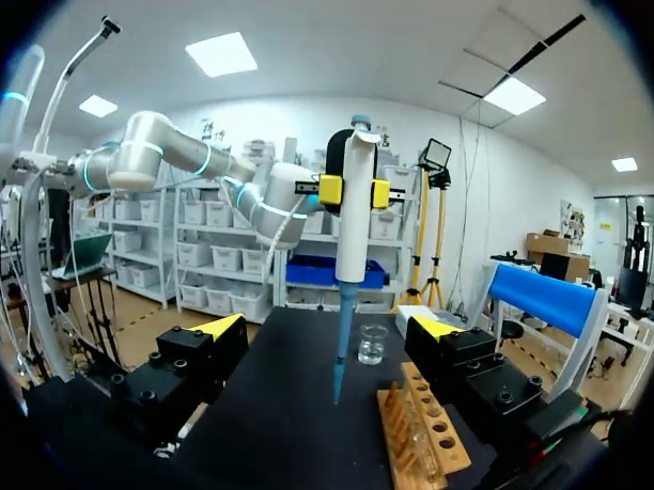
quick q: the pipette at (355, 203) farther from cam than pixel (201, 90)? Answer yes or no.

No

Guess how far pixel (237, 100) is from the lens. No need to be exact.

2.3 m

Given pixel (309, 300) and pixel (254, 336), return the one farther from the camera.

Pixel (309, 300)

How far is pixel (201, 67) from me, looking through this camera? No need to be exact.

1.5 m

